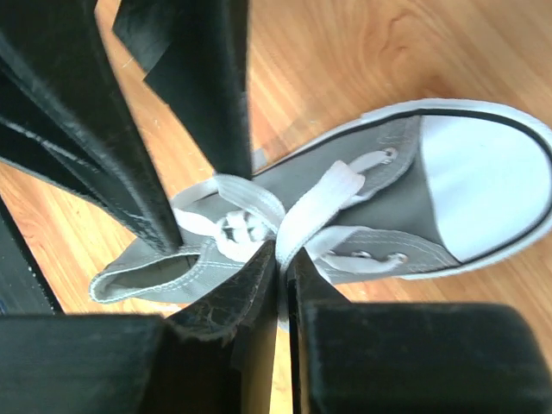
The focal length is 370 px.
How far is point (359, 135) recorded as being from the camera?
19.0 centimetres

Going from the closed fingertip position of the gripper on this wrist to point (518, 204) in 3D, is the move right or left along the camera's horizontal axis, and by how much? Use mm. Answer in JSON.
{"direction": "right", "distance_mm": 99}

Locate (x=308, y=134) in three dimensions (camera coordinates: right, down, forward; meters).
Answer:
(0.021, -0.046, 0.233)

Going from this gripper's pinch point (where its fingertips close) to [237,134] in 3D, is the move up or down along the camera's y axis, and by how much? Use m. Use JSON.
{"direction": "up", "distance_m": 0.044}

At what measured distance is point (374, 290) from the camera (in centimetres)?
22.4

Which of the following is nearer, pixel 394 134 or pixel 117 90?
pixel 117 90

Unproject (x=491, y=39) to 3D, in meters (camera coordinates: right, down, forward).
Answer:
(0.112, -0.087, 0.183)

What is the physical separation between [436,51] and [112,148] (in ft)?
0.584

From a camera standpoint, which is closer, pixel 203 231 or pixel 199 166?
pixel 203 231

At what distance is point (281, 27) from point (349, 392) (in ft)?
0.792

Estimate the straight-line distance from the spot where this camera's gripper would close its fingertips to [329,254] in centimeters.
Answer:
3.3

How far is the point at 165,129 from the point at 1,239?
23.9cm

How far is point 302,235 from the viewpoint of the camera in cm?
12.6

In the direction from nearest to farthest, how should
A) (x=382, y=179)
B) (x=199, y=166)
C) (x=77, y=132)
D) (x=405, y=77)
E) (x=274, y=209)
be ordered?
1. (x=77, y=132)
2. (x=274, y=209)
3. (x=382, y=179)
4. (x=405, y=77)
5. (x=199, y=166)

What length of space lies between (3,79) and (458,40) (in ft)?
0.653

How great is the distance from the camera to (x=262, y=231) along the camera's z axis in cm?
17.8

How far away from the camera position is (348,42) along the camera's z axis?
0.216m

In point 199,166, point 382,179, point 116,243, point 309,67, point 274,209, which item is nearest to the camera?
point 274,209

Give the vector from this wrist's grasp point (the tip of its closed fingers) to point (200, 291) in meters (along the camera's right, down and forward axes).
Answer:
(-0.046, 0.030, 0.063)

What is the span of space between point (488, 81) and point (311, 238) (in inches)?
4.91

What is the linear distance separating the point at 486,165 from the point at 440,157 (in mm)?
19

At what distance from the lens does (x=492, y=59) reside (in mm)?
184

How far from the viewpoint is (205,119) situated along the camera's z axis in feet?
0.461

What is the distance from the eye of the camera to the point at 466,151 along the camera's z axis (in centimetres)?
15.6

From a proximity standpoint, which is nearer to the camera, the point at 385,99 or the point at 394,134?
the point at 394,134

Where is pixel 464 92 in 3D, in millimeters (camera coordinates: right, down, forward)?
(101, -61, 191)

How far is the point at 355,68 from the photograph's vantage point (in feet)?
0.707
